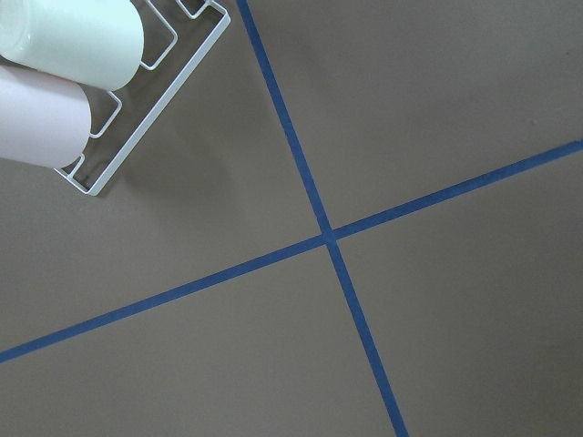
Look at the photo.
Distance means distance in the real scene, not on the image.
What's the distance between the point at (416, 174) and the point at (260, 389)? 0.241 m.
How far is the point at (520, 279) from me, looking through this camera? 0.366 m.
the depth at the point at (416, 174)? 0.385 m.
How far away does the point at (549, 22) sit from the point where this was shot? 0.382 m.
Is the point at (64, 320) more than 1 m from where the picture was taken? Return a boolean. False
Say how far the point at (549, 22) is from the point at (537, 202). 0.166 m.
